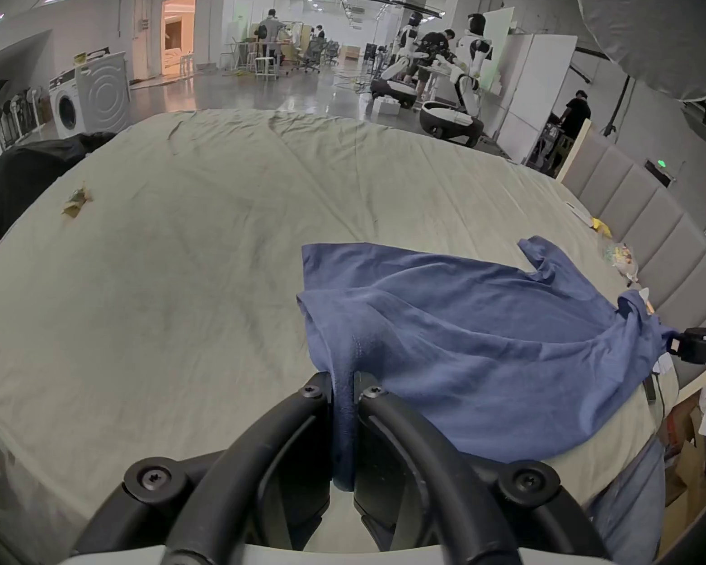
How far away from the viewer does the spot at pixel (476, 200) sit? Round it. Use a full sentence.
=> The z-distance from the camera to the spot at pixel (476, 200) is 23 inches.
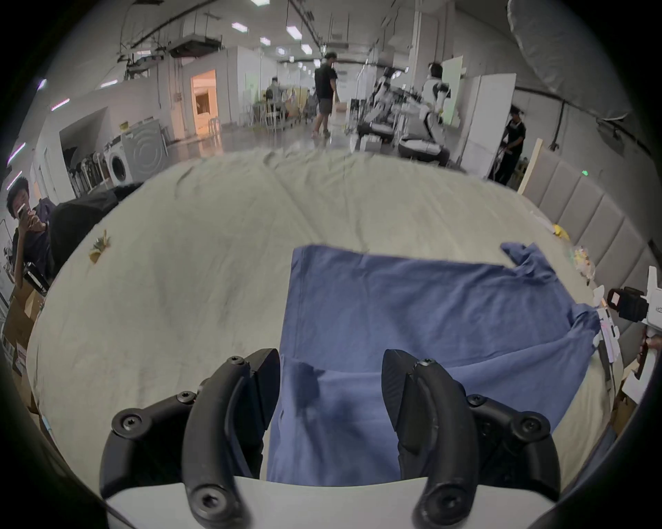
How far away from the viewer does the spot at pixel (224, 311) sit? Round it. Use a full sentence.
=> The z-distance from the camera to the spot at pixel (224, 311) is 8 inches.
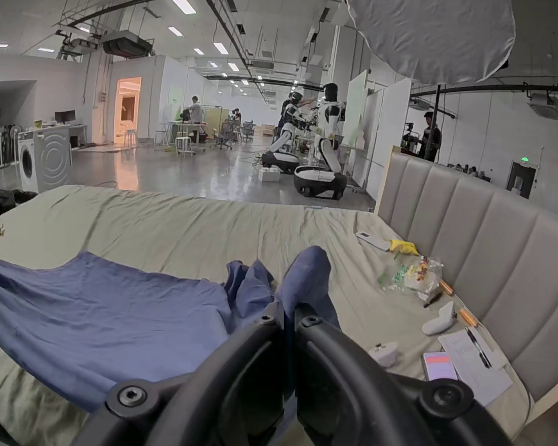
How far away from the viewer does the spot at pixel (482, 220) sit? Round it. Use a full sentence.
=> The z-distance from the camera to the spot at pixel (482, 220) is 18 inches.
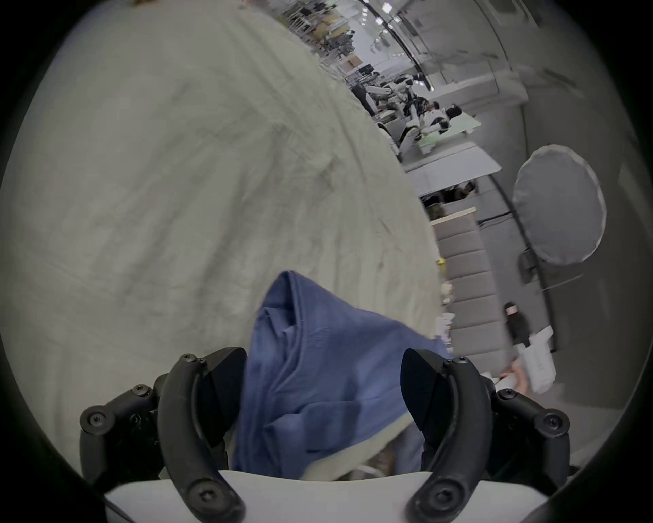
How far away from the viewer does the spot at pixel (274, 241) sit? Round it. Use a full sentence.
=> The z-distance from the camera to the spot at pixel (274, 241) is 6 inches.
